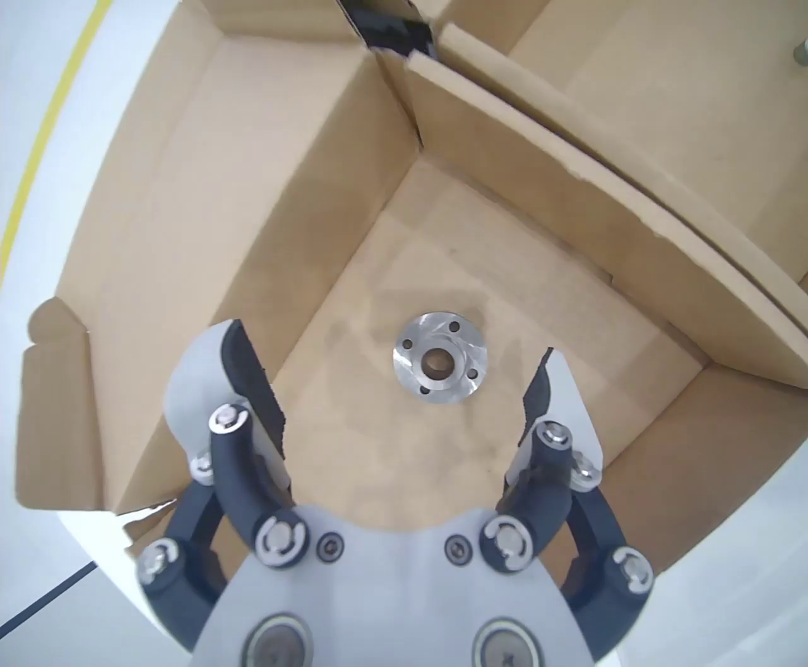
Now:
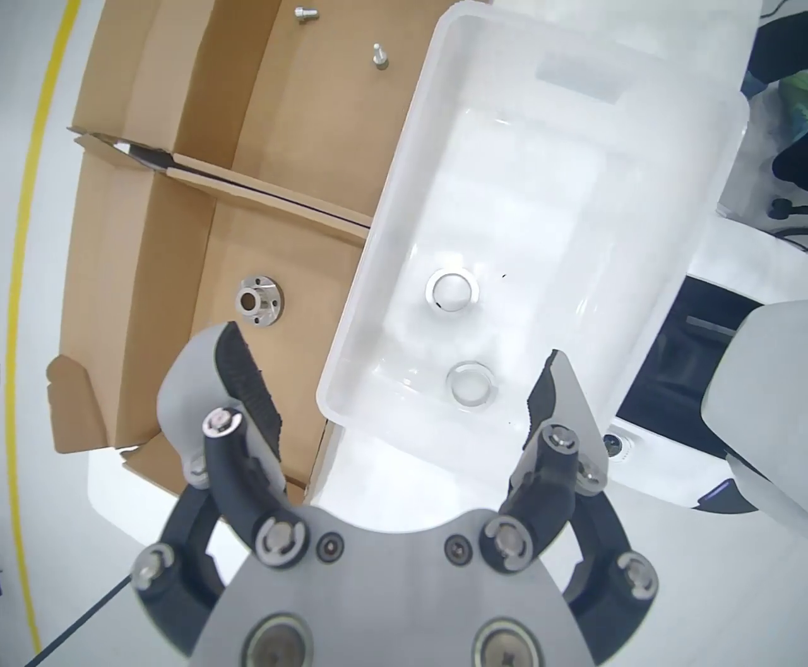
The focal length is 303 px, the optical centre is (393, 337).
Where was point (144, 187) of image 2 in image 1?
[331, 78]
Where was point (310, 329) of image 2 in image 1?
[515, 431]
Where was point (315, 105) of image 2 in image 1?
[675, 59]
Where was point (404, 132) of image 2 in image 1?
out of view
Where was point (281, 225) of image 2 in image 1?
[536, 240]
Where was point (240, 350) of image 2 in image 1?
on the gripper
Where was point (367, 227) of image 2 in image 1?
out of view
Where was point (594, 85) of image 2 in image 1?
out of view
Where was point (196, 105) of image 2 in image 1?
out of view
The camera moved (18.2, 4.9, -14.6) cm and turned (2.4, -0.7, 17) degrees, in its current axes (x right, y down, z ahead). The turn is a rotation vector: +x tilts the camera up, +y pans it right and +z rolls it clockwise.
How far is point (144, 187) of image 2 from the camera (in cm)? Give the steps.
Match in image 1: (331, 78)
Lens distortion: too large to triangulate
Estimated depth ≈ 27.7 cm
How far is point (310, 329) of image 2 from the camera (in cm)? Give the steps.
Match in image 1: (515, 431)
Lens distortion: small
With the camera's turn undone = (515, 431) rotated by (-2.4, 0.7, -17) degrees = (545, 404)
Parallax in x = 545 - 310 = 235 px
Pixels from centre = 545 - 393 = 152 px
Depth = (focal length · move right - pixels from centre · move ahead) / parallax = (303 · 18.2 - 152 · (-14.6)) / 235 = (5514.6 - (-2219.2)) / 235 = 7733.8 / 235 = 32.9 cm
